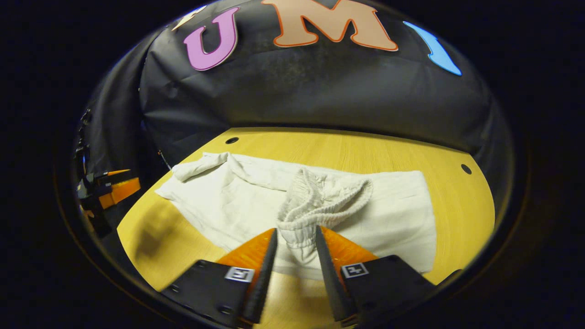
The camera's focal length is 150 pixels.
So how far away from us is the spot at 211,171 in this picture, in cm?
37.2 cm
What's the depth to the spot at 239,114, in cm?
53.8 cm
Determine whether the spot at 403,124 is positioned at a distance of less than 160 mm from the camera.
Nope
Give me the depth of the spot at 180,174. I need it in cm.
34.6 cm
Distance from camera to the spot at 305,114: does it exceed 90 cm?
Nope
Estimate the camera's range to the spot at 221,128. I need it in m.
0.616 m
